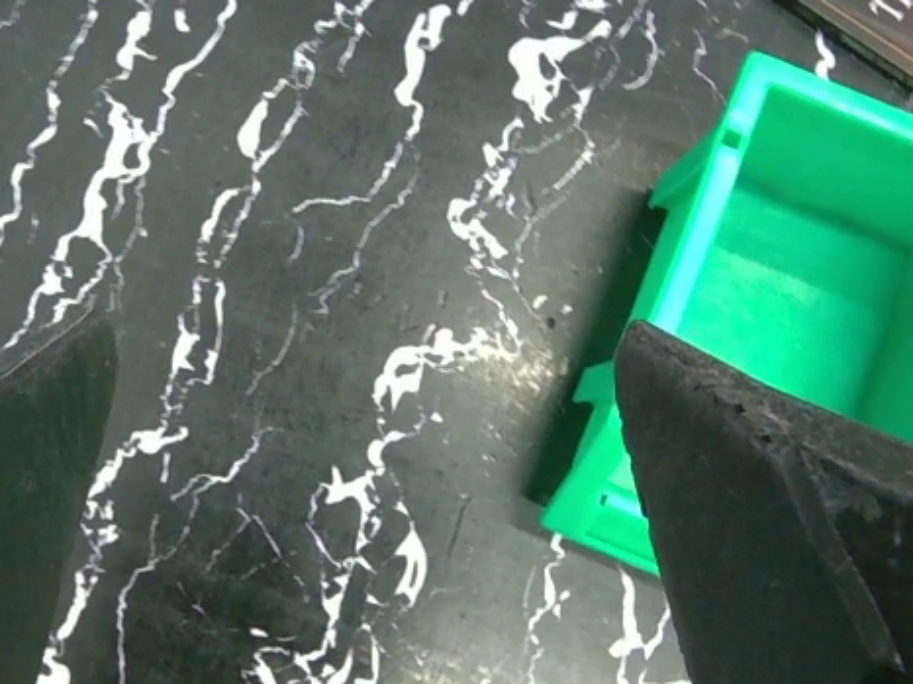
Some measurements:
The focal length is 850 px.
Does a 10 centimetres forward stroke of the gripper carry the fingertips past the green bin seen at x=870, y=253?
1: No
2: Yes
1
Is the tool center point of the end effector to the right of the green bin seen at x=870, y=253?
1: Yes
2: No
2
